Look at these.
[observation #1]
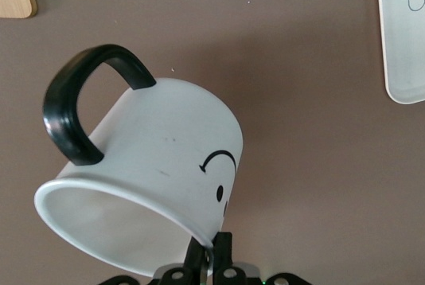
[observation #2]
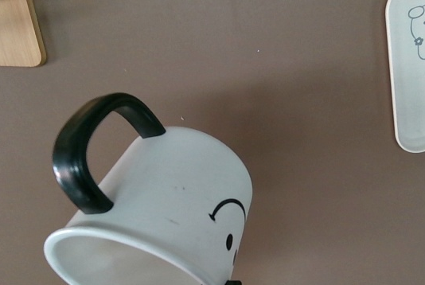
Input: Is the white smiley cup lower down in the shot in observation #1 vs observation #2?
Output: no
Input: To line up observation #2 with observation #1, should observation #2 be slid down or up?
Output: up
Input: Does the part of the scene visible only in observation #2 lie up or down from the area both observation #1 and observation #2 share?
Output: up
